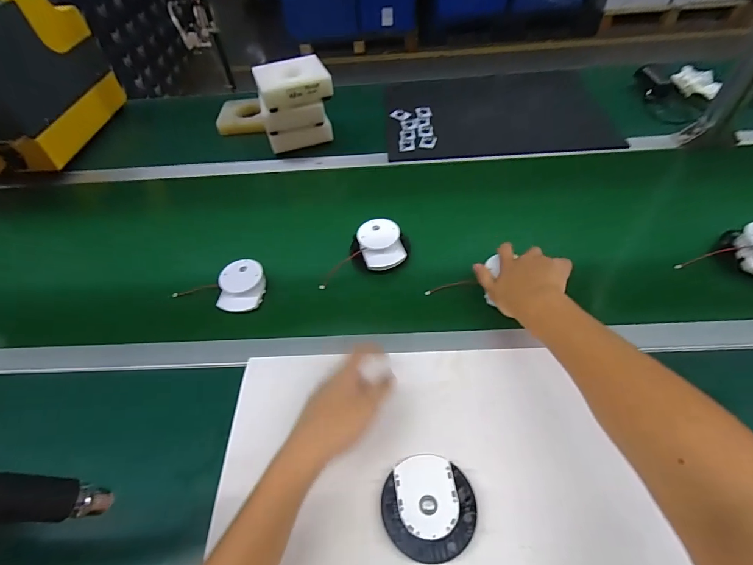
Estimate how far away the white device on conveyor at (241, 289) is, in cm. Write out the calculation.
Edges: (241, 259), (241, 312)
Real size ≈ 8.2 cm
Size in pixels = 312 - 259 = 53 px
Focal length ≈ 390 px
Distance = focal length · real size / size in pixels = 390 · 8.2 / 53 = 60.3 cm
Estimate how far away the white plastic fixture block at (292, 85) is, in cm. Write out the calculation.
Edges: (257, 89), (331, 75)
Real size ≈ 15.3 cm
Size in pixels = √((331 - 257)² + (89 - 75)²) = 75 px
Distance = focal length · real size / size in pixels = 390 · 15.3 / 75 = 79.6 cm
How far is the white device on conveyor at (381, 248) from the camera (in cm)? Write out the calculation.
Edges: (374, 219), (388, 270)
Real size ≈ 8.4 cm
Size in pixels = √((388 - 374)² + (270 - 219)²) = 53 px
Distance = focal length · real size / size in pixels = 390 · 8.4 / 53 = 61.8 cm
